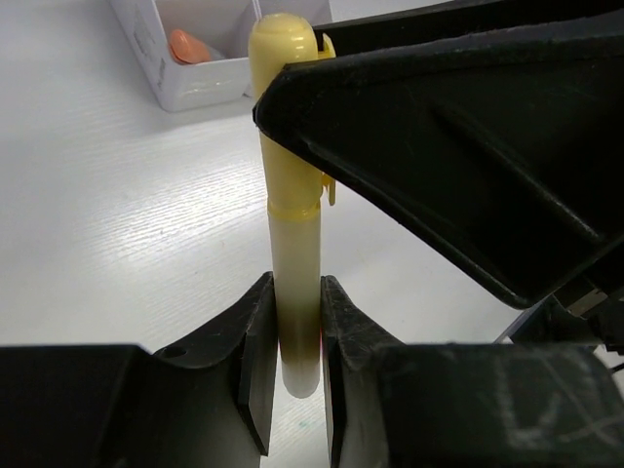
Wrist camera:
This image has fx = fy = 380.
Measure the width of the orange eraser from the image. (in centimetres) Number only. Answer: 2.2
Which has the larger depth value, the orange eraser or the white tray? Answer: white tray
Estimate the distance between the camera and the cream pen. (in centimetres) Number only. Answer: 10.4
